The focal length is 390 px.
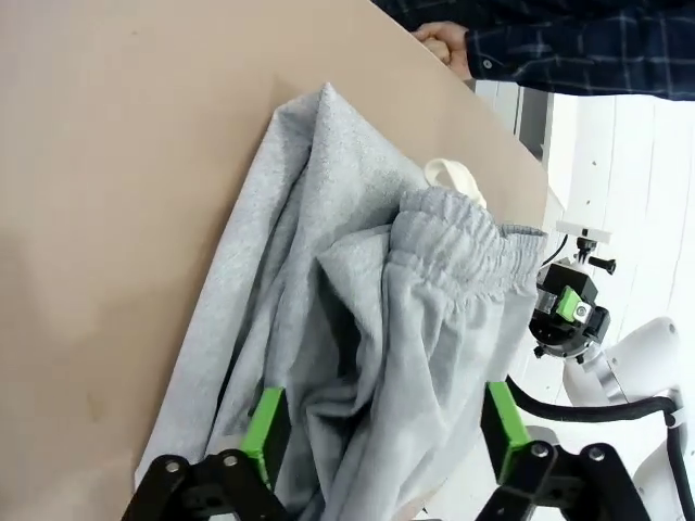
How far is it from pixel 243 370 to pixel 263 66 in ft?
0.379

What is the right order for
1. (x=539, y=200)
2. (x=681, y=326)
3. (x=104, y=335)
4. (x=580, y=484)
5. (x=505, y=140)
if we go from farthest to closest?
1. (x=681, y=326)
2. (x=539, y=200)
3. (x=505, y=140)
4. (x=104, y=335)
5. (x=580, y=484)

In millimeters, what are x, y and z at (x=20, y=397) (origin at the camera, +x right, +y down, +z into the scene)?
(-93, 38, 79)

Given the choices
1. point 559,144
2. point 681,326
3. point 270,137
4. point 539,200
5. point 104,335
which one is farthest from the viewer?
point 681,326

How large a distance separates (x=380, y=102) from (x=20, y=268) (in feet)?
0.558

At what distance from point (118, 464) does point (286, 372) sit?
0.253 ft

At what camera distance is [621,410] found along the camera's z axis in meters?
0.397

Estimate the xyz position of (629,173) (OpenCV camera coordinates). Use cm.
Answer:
(117.9, -38.2, 130.8)

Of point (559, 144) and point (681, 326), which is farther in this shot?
point (681, 326)

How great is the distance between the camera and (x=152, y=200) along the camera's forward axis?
106 mm

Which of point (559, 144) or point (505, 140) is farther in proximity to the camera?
point (559, 144)

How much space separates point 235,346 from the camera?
0.152m

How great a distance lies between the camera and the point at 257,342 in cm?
15.3

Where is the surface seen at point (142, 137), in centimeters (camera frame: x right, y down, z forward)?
(-5.8, -3.6, 9.8)

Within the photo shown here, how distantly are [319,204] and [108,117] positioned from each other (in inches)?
3.09

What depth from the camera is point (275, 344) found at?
0.510ft

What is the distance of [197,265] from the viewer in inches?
4.92

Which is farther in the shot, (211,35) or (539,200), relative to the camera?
(539,200)

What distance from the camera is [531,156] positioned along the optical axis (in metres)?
0.519

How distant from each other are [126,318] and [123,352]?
0.011 meters

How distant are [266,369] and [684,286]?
1.814 meters

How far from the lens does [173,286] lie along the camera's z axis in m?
0.118

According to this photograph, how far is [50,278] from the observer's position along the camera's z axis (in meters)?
0.084
